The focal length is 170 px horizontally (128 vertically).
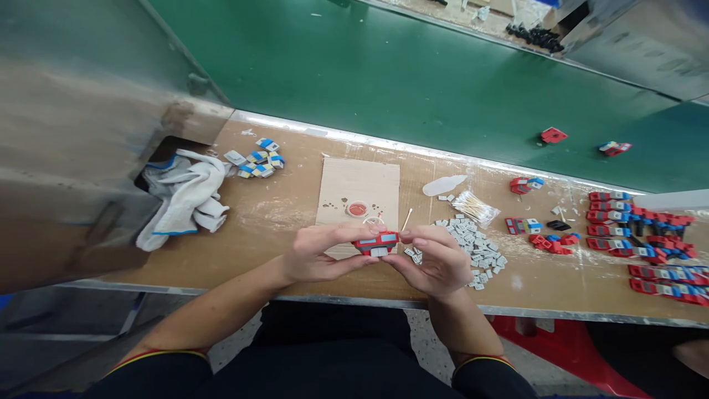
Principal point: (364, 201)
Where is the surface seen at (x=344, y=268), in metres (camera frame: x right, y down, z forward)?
(-0.021, 0.093, 0.180)

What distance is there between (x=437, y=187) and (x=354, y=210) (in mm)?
168

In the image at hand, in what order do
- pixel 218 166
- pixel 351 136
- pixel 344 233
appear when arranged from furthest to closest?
pixel 351 136 → pixel 218 166 → pixel 344 233

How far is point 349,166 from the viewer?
1.141 ft

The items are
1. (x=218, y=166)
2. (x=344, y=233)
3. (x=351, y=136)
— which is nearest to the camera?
(x=344, y=233)

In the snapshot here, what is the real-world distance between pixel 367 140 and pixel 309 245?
0.322 m

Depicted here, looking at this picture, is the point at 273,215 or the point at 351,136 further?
the point at 351,136

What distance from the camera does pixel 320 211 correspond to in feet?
1.052

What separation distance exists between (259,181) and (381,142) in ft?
0.878

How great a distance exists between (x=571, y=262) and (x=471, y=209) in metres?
0.296

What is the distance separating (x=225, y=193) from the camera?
1.001ft

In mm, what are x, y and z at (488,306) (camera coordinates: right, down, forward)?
(241, 272, 337)

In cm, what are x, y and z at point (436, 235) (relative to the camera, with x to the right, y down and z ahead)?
(7.0, 4.5, 16.8)

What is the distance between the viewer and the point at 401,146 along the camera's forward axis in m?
0.388

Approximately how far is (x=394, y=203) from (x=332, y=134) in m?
0.233

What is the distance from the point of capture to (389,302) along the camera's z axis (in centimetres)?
30.5

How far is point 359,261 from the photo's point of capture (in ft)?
0.582

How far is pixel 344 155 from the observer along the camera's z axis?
1.171 feet

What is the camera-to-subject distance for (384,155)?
372 millimetres

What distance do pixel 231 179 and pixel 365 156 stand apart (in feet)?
0.844

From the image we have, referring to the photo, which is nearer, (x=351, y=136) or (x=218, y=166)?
(x=218, y=166)

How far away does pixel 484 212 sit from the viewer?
14.20 inches
